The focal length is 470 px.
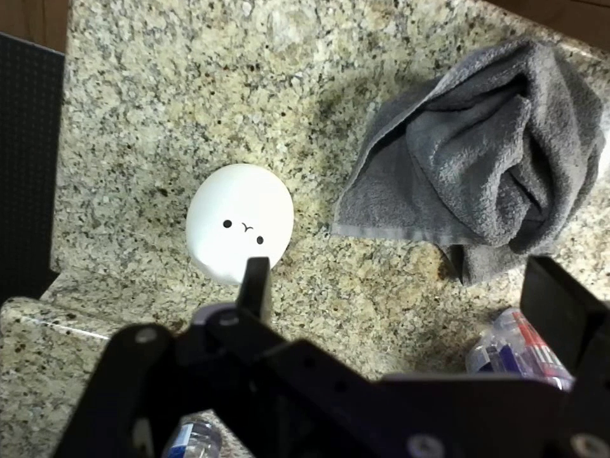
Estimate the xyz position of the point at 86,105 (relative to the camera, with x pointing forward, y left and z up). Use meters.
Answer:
(0.537, 0.249, 0.141)

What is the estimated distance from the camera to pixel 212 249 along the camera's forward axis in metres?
0.462

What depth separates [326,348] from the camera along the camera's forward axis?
70.9 centimetres

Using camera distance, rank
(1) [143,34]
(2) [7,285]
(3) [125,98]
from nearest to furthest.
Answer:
(1) [143,34] < (3) [125,98] < (2) [7,285]

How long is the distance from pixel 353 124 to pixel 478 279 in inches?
10.54

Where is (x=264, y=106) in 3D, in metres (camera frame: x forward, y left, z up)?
(0.528, 0.045, 0.138)

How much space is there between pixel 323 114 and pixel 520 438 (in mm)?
478

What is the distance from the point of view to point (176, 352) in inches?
4.36

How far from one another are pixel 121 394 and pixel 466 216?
45.8 centimetres

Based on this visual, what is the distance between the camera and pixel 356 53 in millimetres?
494

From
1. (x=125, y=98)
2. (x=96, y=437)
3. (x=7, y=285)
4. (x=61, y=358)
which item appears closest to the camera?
(x=96, y=437)

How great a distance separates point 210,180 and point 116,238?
189 mm

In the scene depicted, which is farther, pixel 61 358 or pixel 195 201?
pixel 61 358

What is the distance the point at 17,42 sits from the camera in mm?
1337

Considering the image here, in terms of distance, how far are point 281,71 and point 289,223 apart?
0.557ft

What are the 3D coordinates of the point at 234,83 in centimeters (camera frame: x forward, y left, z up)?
(51.6, 7.7, 16.0)

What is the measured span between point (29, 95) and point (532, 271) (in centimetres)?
160.0

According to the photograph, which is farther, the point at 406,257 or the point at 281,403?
the point at 406,257

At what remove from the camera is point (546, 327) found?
0.144 metres

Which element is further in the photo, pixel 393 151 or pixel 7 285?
pixel 7 285

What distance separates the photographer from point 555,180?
45.9cm

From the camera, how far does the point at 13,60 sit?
4.468 ft

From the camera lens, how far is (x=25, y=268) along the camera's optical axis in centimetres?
174.0
